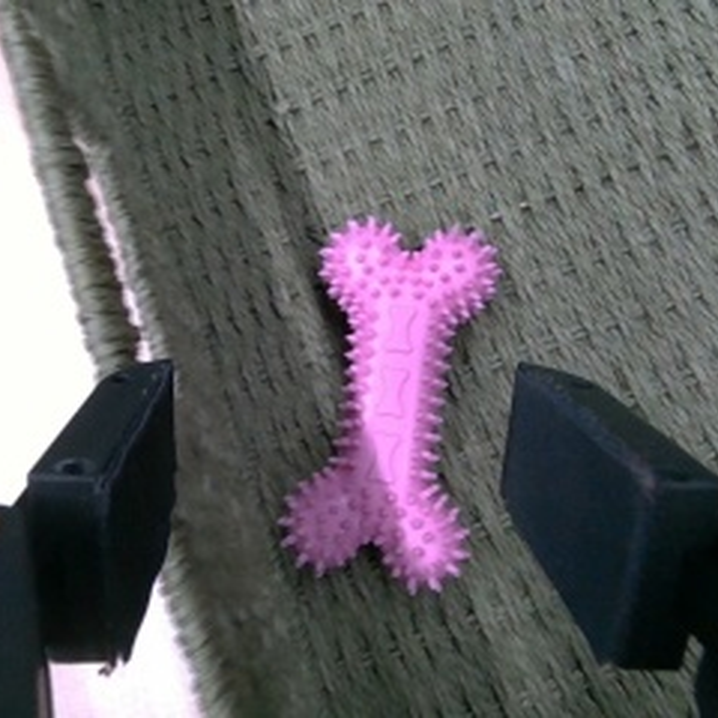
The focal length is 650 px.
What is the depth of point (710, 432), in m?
0.215
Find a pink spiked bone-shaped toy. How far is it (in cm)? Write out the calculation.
Position in the image: (372, 501)
Endpoints: (374, 544), (408, 253)
Span in pixels = sqrt((408 - 374)^2 + (544 - 253)^2) = 293 px
Actual span ≈ 9.3 cm
Depth = focal length * actual span / span in pixels = 650 * 9.3 / 293 = 20.6 cm
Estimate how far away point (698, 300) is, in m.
0.224
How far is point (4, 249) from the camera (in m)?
0.271
